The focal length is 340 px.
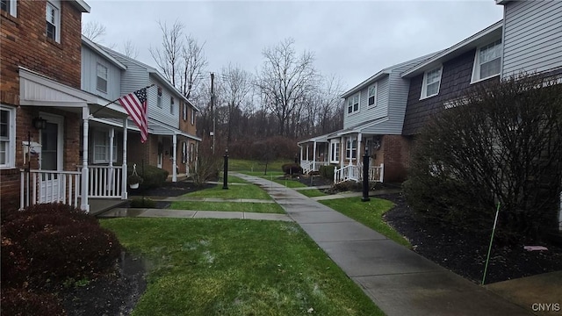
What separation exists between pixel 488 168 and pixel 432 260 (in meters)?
1.83

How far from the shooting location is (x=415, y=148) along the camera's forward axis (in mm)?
7305

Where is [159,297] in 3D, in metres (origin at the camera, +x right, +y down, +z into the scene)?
(-1.43, 1.64, 3.96)

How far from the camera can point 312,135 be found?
177ft

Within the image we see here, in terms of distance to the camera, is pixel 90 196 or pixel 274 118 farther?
pixel 274 118

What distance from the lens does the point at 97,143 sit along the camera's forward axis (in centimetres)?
1380

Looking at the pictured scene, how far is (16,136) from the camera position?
695cm

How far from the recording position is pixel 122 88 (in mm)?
17891

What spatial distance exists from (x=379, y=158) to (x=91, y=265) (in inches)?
605

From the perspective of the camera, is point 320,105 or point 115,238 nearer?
point 115,238

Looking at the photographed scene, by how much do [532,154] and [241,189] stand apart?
40.3 ft

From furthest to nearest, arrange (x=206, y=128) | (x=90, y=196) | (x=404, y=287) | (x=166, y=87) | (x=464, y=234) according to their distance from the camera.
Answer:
(x=206, y=128), (x=166, y=87), (x=90, y=196), (x=464, y=234), (x=404, y=287)

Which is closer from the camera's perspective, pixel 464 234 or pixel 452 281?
pixel 452 281

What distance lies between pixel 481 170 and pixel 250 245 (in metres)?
4.25

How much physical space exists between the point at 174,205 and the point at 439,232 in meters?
7.39

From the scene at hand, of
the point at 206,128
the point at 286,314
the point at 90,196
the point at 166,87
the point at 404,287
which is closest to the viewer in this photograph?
the point at 286,314

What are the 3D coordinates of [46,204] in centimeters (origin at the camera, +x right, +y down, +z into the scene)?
(-409, 82, 586)

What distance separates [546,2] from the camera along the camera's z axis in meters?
8.39

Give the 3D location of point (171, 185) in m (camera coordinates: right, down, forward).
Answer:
(-5.40, 1.37, 16.56)

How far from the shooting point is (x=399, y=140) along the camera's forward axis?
1730 cm

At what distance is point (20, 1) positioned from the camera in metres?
7.03

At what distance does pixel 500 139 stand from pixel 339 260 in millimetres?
3341

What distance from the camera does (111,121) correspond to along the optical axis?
12.5m
